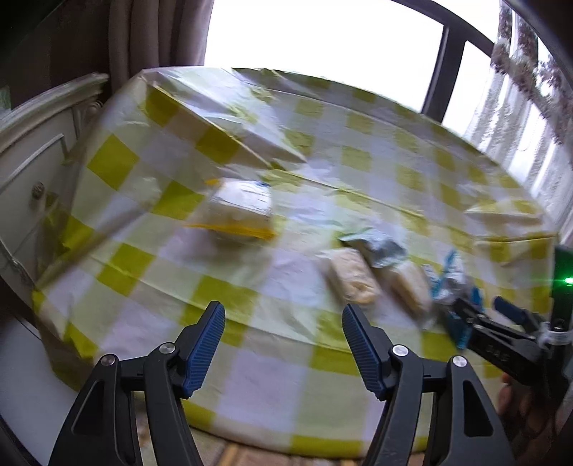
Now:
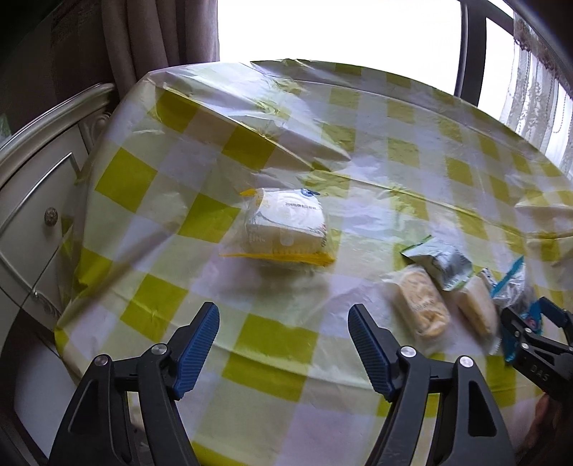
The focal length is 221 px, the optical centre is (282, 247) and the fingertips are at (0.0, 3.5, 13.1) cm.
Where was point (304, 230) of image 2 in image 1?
[252, 210]
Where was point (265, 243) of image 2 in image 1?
[220, 217]
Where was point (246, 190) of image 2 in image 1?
[211, 180]
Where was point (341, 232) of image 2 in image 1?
[287, 219]
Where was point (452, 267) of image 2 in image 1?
[383, 250]
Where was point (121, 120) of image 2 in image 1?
[114, 110]
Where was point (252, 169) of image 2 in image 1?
[218, 164]
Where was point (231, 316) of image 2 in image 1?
[189, 276]
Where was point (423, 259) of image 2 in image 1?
[356, 242]
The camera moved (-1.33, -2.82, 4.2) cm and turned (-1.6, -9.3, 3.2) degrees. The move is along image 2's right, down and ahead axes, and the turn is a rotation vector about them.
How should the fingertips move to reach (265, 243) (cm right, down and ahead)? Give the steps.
In image 1: (220, 217)
Lens distortion: small
With the camera's turn undone = (220, 217) rotated by (1.6, 9.3, -3.2) degrees = (255, 214)
Disparity in y = 214 − 243 = -29 px
Pixels from centre = 214 − 247 = -33 px
Depth = (focal length × move down − pixels from centre × move ahead) / disparity = (221 × (-2.82) − (-33) × 4.2) / (-29) = (-623.22 − (-138.6)) / (-29) = -484.62 / (-29) = 16.7 cm
Right of the camera = (x − centre x) × depth / focal length = (265 − 282) × 16.7 / 221 = -1.3 cm
Down from the camera = (y − centre y) × depth / focal length = (243 − 247) × 16.7 / 221 = -0.3 cm
Offset = (right, down, depth) − fingertips = (-1.3, -0.3, 16.7) − (0.0, 3.5, 13.1) = (-1.3, -3.8, 3.6) cm
If I closed now, would that point be between the fingertips? no
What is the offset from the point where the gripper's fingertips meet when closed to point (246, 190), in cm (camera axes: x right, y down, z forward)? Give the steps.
In image 1: (211, 180)
Lens distortion: too large to triangulate
Estimated depth ≈ 25.0 cm
Right of the camera ≈ -4.2 cm
Down from the camera ≈ -6.6 cm
Offset = (right, down, depth) − fingertips = (-4.2, -6.6, 25.0) − (0.0, 3.5, 13.1) = (-4.2, -10.1, 11.9) cm
If I closed now, would that point be between the fingertips? no
